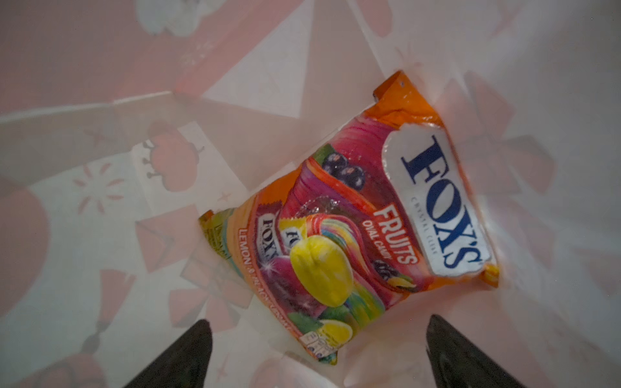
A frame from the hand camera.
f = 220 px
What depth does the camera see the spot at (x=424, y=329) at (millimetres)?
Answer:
147 mm
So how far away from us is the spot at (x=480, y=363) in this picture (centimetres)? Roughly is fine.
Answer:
7 cm
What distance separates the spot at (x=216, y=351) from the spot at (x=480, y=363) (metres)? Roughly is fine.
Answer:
0.18 m
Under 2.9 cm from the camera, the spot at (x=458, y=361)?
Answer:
No
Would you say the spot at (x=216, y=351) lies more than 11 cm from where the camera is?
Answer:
Yes
